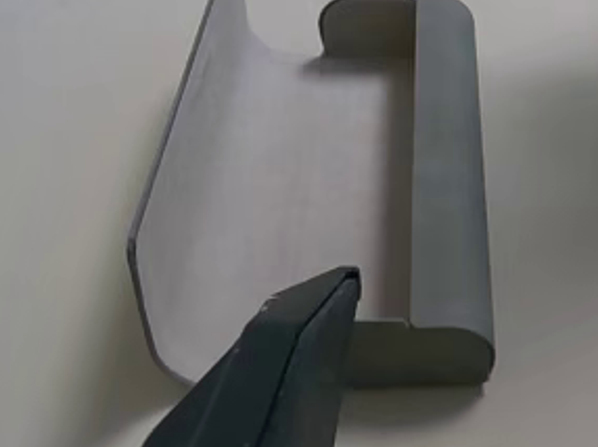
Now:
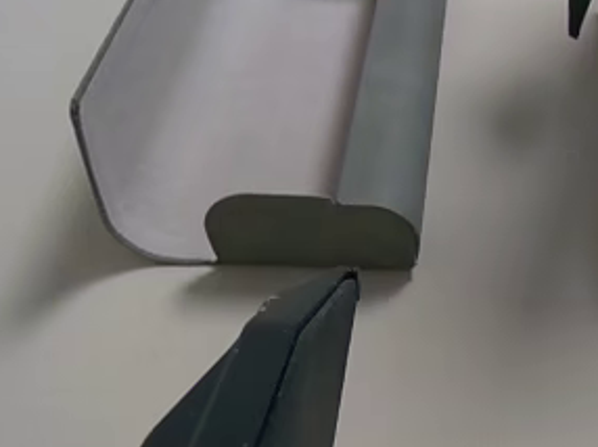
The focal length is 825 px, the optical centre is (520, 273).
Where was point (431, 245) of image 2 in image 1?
[503, 361]
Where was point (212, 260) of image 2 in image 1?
hidden
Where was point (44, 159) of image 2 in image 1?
[66, 279]
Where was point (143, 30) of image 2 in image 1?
[182, 143]
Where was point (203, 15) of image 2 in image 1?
[225, 110]
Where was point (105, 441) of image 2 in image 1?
out of view
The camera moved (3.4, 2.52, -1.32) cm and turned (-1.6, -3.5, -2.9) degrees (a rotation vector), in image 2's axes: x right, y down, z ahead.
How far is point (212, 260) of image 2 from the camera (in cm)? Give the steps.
Same point in image 1: hidden, so can't triangulate
Depth by eye ≈ 23.9 cm
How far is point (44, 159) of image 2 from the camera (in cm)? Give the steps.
Same point in image 1: (66, 279)
Lens distortion: small
Without the rotation = (66, 279) rotated by (1.6, 3.5, 2.9) degrees = (130, 235)
Parallax in x = 130 − 44 = 86 px
Pixels from centre = 130 − 520 = -390 px
Depth = (focal length × move right − pixels from centre × move ahead) / parallax = (825 × 3.4 − (-390) × (-1.32)) / 86 = (2805 − 514.8) / 86 = 2290.2 / 86 = 26.6 cm
